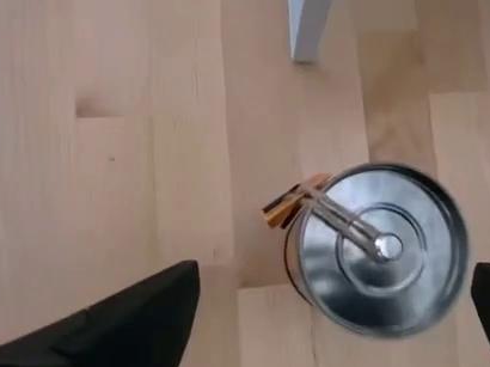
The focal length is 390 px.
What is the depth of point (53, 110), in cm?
24.2
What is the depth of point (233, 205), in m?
0.248
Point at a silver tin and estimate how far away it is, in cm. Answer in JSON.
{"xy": [386, 299], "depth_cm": 15.7}
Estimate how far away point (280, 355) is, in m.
0.240
